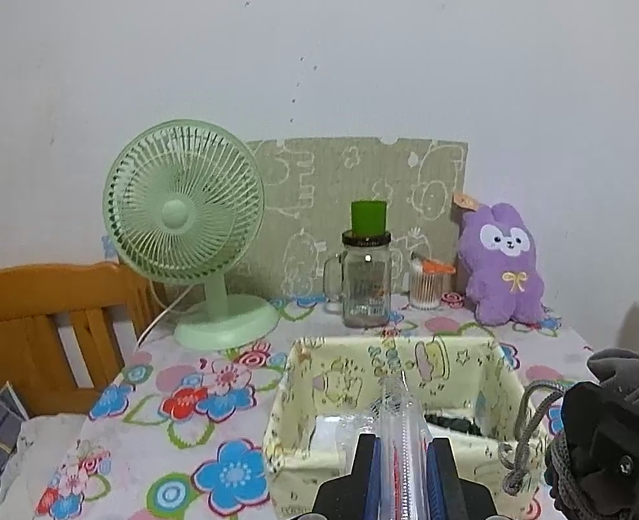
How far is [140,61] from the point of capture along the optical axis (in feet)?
2.056

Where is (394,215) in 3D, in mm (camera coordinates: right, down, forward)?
(131, -81, 706)

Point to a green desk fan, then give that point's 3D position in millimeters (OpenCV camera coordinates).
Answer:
(187,227), at (-163, -45, 477)

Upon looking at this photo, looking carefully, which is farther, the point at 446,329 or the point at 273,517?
the point at 446,329

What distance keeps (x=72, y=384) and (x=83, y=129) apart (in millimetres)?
563

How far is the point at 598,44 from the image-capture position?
581 mm

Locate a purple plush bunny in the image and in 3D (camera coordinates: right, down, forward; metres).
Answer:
(503,266), at (0.290, 0.003, 0.593)

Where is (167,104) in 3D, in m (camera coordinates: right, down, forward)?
(-0.280, -0.286, 0.653)

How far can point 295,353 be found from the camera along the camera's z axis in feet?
1.157

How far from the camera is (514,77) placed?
0.621 m

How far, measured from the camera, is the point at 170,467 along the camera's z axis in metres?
0.346

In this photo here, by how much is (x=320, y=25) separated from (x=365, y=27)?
0.076 meters

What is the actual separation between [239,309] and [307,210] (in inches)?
8.10

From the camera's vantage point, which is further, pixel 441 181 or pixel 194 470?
pixel 441 181

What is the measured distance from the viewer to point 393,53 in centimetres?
62.3

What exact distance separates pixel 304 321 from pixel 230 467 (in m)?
0.325

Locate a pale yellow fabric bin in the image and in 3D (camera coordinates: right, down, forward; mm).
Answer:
(395, 363), at (71, 98, 367)

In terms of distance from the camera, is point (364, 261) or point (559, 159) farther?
point (559, 159)

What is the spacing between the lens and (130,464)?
1.144 ft

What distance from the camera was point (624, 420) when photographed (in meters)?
0.074
